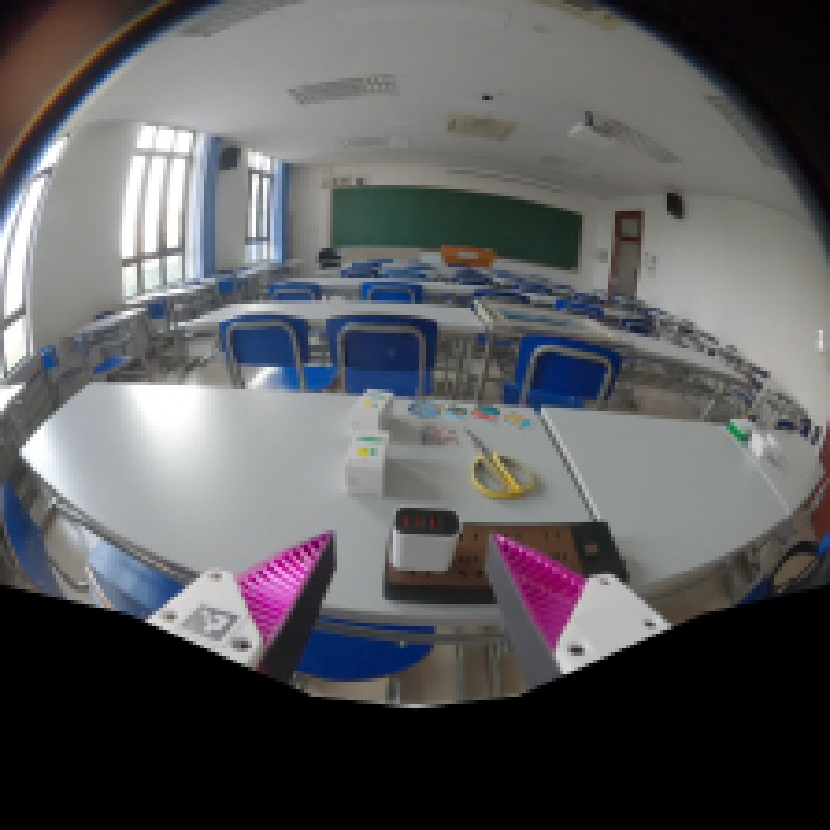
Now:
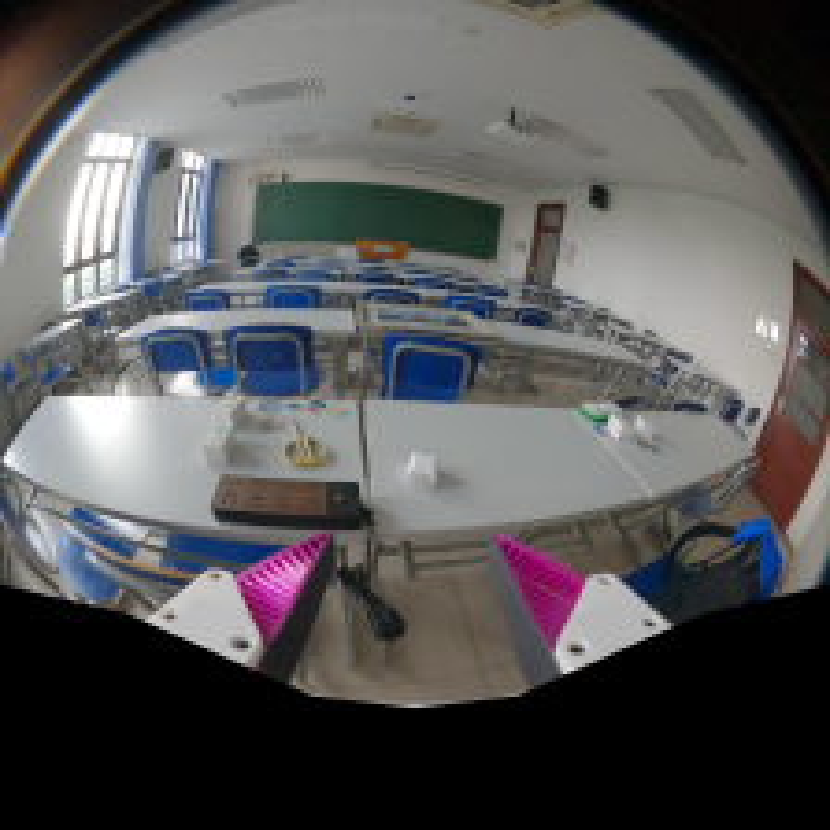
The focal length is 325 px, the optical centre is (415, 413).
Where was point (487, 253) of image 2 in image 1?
[569, 263]
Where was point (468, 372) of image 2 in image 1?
[609, 380]
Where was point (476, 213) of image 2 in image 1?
[555, 221]
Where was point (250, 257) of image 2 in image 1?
[329, 260]
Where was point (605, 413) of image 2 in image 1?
[749, 429]
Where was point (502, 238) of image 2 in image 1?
[583, 248]
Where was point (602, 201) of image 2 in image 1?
[677, 210]
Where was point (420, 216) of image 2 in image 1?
[502, 223]
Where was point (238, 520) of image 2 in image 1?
[436, 597]
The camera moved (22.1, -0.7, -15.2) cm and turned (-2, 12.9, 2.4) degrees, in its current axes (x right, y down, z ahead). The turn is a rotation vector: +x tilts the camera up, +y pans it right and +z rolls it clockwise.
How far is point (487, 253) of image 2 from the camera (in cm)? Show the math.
Match in image 1: (569, 263)
Lens distortion: too large to triangulate
Estimated depth ≈ 700.3 cm
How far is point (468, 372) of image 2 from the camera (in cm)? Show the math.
Match in image 1: (609, 380)
Lens distortion: too large to triangulate
Estimated depth ≈ 126.4 cm
